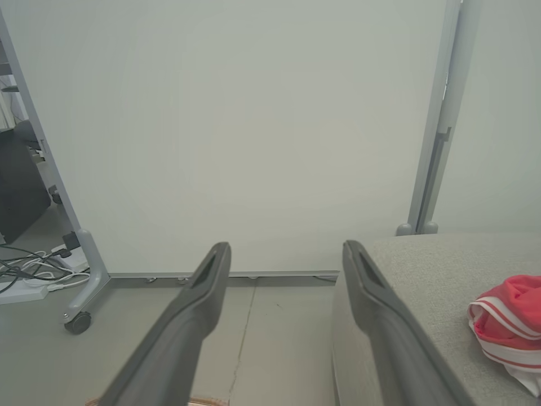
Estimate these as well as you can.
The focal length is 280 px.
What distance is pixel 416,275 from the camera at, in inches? 15
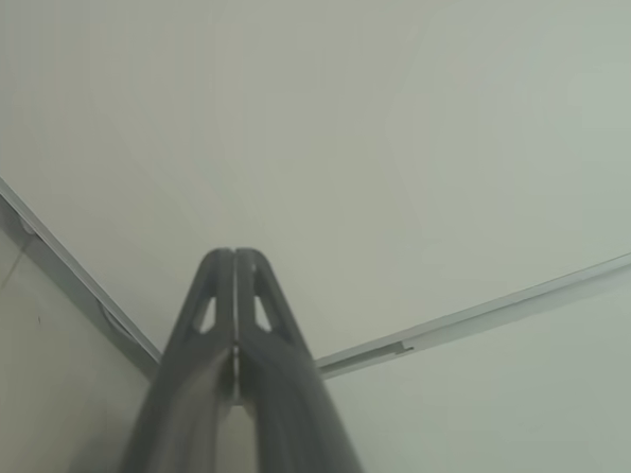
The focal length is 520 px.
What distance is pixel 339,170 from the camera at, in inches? 30
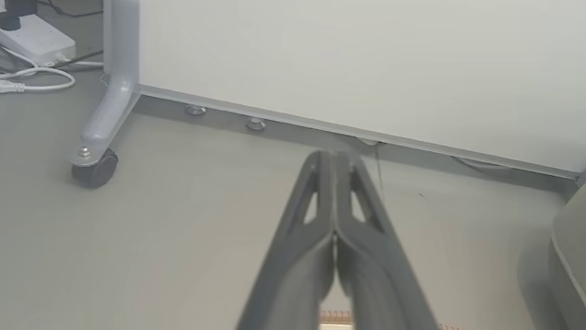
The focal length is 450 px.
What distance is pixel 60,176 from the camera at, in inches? 29
